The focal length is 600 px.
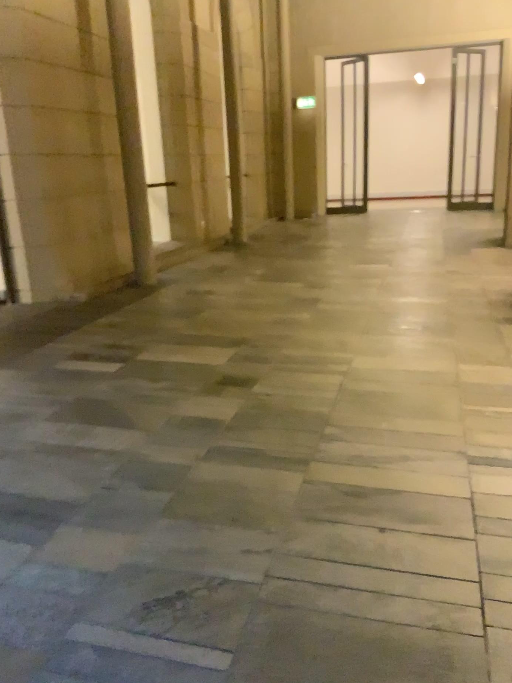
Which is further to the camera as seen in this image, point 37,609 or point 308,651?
point 37,609

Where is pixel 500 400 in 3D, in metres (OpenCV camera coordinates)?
(1.21, 0.29, 2.96)

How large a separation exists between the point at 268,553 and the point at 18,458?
1.25m

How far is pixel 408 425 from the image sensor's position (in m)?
2.71

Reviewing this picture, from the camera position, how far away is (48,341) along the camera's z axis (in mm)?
4138

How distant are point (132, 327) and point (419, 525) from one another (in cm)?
286

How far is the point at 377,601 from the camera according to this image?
5.38 feet

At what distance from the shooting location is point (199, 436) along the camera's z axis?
8.80 feet

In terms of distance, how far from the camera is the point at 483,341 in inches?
152

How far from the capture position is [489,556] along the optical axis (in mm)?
1810

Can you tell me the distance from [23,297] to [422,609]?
4.25 meters

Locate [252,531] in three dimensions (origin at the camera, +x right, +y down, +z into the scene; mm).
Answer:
(-12, 623, 1971)

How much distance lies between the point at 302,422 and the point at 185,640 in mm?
1352

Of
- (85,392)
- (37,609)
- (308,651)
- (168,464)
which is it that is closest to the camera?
(308,651)

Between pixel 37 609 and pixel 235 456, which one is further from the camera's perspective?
pixel 235 456

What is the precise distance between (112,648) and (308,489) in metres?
0.91

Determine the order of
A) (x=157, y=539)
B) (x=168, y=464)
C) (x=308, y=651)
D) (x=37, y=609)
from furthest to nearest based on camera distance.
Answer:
(x=168, y=464)
(x=157, y=539)
(x=37, y=609)
(x=308, y=651)

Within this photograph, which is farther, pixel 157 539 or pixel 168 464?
pixel 168 464

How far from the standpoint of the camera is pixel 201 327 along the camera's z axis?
426 cm

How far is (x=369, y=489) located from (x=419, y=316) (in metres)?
2.48

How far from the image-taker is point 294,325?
425 centimetres

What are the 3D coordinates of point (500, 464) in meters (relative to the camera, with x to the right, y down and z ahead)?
(0.96, 0.48, 2.36)

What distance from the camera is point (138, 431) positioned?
2.76m
